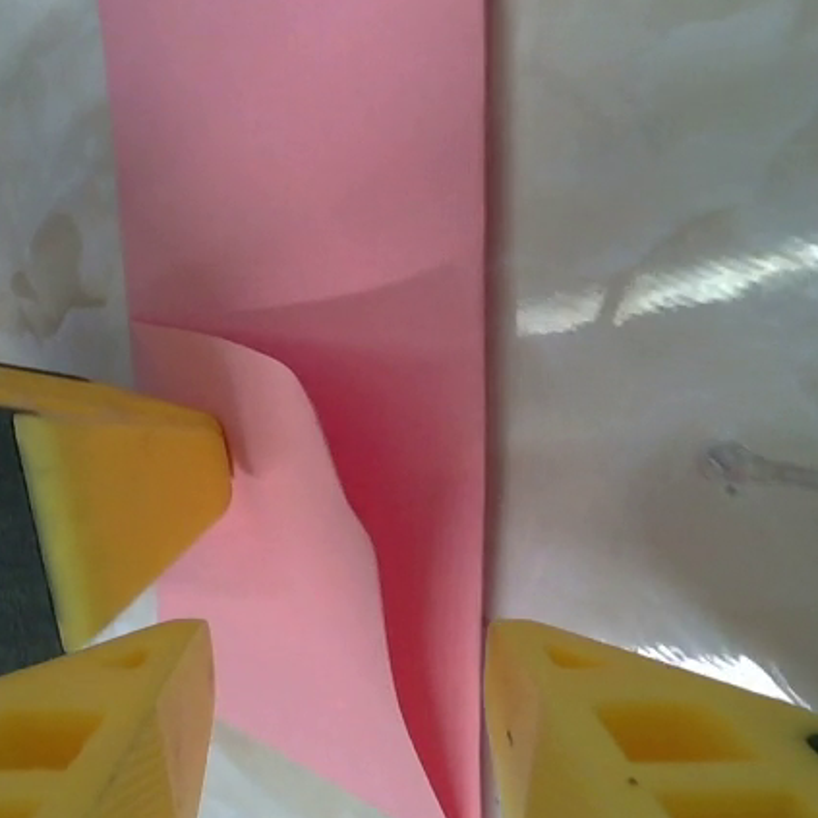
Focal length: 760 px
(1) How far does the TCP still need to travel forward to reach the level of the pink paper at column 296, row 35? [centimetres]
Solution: 7
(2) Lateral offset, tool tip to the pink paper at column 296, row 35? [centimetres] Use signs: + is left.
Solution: 1
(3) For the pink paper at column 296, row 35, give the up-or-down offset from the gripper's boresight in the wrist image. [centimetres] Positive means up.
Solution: 7
